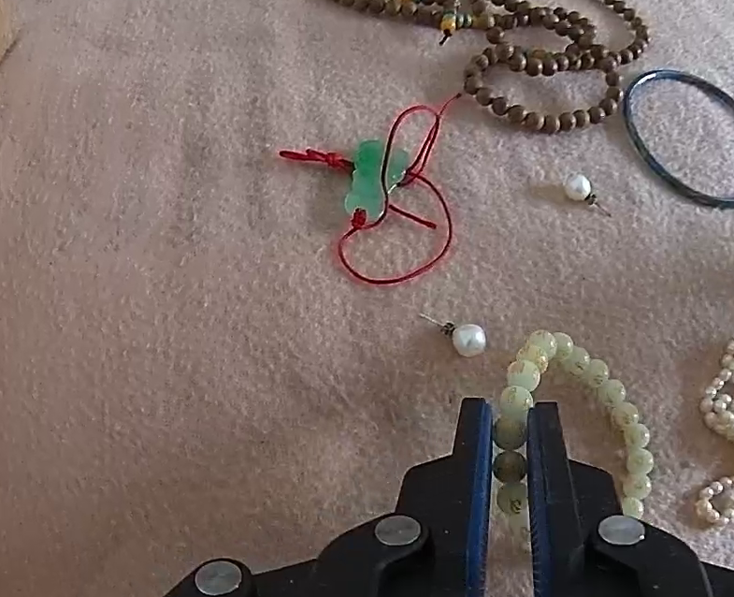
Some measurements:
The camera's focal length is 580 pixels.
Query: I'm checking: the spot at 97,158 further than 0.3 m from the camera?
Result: no
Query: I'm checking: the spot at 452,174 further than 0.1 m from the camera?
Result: yes
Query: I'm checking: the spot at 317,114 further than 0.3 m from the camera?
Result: no
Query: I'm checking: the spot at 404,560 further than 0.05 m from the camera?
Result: yes
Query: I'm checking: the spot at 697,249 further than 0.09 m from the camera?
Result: yes
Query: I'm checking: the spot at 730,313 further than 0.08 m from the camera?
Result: yes
